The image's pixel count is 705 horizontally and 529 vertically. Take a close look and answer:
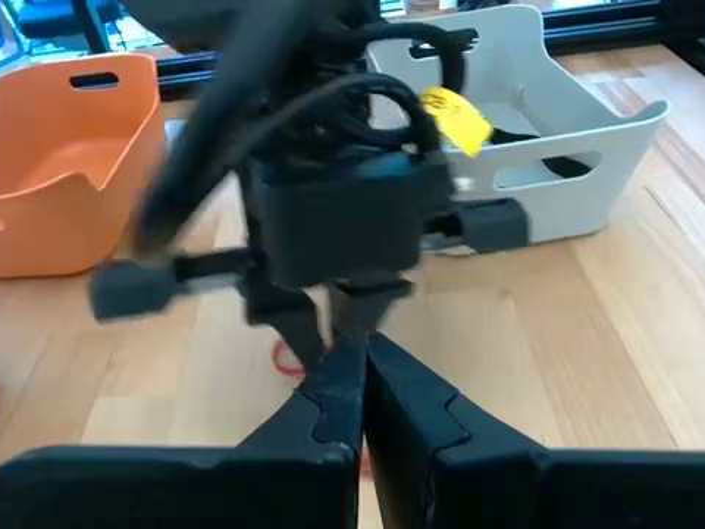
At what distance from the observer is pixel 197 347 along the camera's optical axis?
26.6 cm

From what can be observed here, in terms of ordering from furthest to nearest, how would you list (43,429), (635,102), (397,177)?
1. (635,102)
2. (43,429)
3. (397,177)

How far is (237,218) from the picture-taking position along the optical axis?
1.136 ft

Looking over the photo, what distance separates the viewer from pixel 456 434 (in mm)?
62

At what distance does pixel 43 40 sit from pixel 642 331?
2.792 metres

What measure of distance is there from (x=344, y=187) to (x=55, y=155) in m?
0.412

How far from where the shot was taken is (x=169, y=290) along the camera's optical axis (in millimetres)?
173

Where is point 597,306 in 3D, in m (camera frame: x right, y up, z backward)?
(0.133, -0.023, -0.267)

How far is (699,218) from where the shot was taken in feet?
1.017

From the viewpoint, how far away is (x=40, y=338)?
0.279 m

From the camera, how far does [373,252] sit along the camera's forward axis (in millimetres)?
143

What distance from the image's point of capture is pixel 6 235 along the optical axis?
27.9 cm

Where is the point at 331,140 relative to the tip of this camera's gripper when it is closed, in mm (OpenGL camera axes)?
(-9, 57, -32)

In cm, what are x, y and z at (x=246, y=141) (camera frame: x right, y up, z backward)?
(-3.0, 3.5, -13.4)

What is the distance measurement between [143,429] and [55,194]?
5.78 inches

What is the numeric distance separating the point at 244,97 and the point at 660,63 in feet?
1.573

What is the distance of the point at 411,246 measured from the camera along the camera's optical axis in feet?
0.478

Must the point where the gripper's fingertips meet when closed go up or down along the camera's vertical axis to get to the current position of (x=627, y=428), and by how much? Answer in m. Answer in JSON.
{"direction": "down", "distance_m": 0.053}

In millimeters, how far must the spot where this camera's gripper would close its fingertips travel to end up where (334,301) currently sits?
98

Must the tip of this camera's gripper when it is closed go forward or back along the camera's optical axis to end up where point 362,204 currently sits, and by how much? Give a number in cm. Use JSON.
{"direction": "forward", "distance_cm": 2.6}

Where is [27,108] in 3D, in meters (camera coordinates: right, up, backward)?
(-0.287, 0.138, -0.399)

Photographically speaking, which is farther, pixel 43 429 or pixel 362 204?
pixel 43 429

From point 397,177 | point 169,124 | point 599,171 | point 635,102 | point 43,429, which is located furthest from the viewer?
point 169,124

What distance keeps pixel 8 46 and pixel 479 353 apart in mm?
3481

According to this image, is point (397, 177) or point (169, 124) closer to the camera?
point (397, 177)

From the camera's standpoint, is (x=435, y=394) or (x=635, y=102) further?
(x=635, y=102)

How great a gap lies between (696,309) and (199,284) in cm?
25.4
